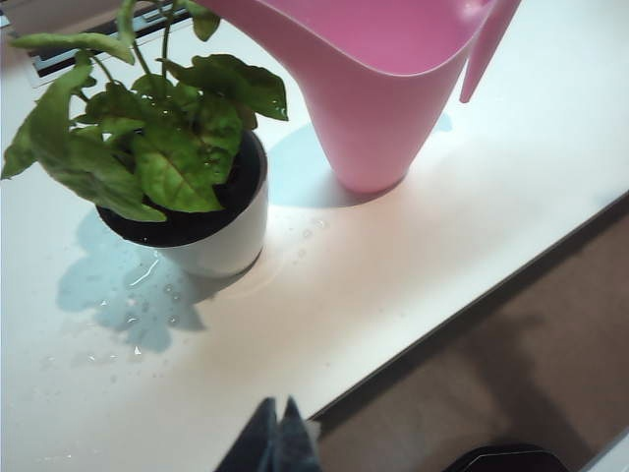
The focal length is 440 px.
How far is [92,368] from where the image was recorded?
0.41 metres

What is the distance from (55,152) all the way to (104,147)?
0.03 metres

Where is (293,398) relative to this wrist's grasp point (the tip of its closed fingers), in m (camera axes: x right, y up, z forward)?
(-0.017, -0.106, 0.303)

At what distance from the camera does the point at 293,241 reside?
0.48 meters

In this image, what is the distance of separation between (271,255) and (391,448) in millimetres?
470

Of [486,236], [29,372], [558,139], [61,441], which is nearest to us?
[61,441]

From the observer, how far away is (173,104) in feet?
0.94

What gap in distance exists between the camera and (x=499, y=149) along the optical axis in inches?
21.19

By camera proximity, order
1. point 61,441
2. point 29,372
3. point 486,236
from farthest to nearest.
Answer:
point 486,236 → point 29,372 → point 61,441

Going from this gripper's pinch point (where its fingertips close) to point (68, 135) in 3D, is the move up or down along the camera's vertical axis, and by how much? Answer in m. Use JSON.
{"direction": "up", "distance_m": 0.086}

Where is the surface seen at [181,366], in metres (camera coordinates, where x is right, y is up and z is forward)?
(-0.131, -0.119, 0.413)

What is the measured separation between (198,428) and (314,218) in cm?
23.5

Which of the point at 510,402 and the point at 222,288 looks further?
the point at 510,402

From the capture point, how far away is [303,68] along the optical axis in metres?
0.30

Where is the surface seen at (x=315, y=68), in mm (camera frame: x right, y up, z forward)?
(-5, 112, 296)

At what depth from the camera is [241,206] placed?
34.5 centimetres

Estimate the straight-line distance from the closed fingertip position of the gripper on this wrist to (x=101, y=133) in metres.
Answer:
0.21

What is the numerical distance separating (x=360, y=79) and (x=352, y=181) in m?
0.18

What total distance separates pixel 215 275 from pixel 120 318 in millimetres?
102

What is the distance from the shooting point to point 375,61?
43.2cm

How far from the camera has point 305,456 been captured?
78 millimetres

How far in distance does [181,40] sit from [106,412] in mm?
503

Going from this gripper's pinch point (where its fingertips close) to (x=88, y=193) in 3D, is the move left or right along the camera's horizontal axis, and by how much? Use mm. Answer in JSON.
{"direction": "left", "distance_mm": 120}

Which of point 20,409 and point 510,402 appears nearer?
point 20,409

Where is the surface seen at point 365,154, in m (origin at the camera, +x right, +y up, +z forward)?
(0.039, 0.075, 0.408)

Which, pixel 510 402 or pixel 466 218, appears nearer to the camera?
pixel 466 218

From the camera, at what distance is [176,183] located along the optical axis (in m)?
0.26
